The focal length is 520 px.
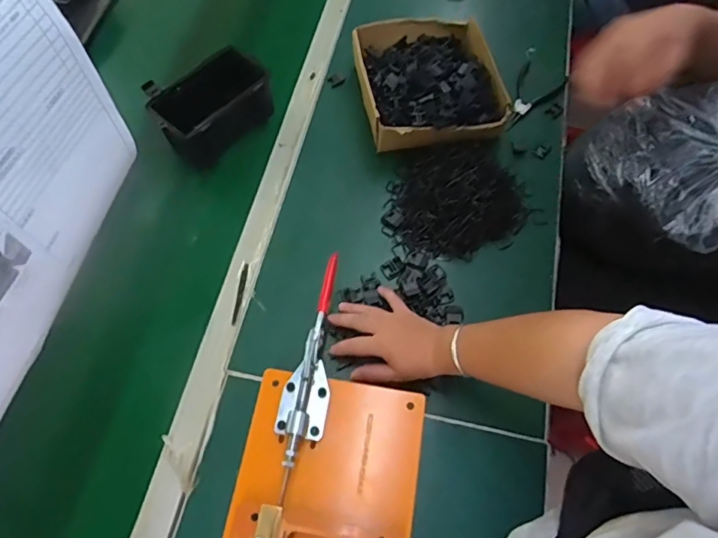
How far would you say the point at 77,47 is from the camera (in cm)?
32.5

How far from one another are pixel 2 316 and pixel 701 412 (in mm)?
414

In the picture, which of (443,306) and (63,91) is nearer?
(63,91)

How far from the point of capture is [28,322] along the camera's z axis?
0.340 meters

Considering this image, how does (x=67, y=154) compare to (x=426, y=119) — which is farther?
(x=426, y=119)

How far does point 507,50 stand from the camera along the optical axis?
891 mm

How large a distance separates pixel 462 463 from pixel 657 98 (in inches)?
21.57

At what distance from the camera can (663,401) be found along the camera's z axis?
0.327m

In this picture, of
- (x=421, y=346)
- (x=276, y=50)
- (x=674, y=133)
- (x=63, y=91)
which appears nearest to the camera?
(x=63, y=91)

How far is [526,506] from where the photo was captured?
24.21 inches

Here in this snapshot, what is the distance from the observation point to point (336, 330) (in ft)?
2.221

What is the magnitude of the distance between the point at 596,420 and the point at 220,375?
435 millimetres

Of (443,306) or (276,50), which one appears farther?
(276,50)

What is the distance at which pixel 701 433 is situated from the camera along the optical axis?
11.03 inches

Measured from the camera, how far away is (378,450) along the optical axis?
21.58 inches

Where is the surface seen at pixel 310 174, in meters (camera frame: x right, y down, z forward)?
(-0.071, -0.137, 0.755)

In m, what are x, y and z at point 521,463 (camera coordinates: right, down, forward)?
(0.195, 0.234, 0.625)

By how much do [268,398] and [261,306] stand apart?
158mm

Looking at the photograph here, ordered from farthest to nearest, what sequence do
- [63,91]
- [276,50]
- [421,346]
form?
1. [276,50]
2. [421,346]
3. [63,91]

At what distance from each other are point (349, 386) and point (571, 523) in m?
0.248

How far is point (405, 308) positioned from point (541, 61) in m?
0.506

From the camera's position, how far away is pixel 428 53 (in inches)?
31.45

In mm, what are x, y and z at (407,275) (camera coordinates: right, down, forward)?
(65, 9, 701)
